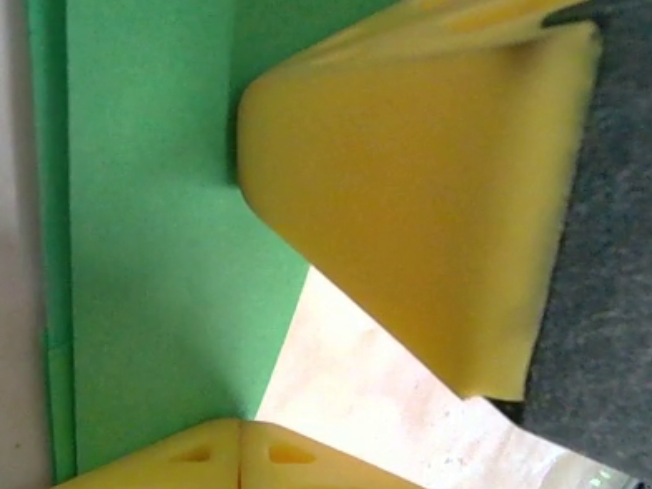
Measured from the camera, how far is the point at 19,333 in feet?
0.208

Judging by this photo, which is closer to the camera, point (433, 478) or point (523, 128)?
point (523, 128)

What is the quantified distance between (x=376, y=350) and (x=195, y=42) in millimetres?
68

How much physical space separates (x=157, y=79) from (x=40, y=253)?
0.070 ft

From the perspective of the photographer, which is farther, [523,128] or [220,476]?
[220,476]

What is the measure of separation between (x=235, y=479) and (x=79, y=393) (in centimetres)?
2.0

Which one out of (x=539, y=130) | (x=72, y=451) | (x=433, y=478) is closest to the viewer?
(x=539, y=130)

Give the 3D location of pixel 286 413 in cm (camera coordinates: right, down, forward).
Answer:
(-0.6, 2.6, 10.4)

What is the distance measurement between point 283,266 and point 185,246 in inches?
0.73

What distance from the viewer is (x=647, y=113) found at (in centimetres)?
4.9

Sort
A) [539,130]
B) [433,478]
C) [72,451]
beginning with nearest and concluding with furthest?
[539,130] < [72,451] < [433,478]

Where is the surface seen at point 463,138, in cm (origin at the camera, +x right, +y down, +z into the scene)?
(1.1, -0.8, 5.3)

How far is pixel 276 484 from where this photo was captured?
0.073 meters

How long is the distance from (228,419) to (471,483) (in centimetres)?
10.5

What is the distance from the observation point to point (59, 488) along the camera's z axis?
69 millimetres

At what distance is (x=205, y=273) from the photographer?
3.15 inches

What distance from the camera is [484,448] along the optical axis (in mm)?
173

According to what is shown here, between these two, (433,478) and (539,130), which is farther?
(433,478)

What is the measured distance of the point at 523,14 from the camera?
0.188 ft

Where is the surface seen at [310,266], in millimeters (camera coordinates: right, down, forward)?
(-3, 3, 96)

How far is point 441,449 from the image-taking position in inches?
6.04

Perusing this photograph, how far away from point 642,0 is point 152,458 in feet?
0.220

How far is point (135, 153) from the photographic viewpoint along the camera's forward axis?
2.61 inches
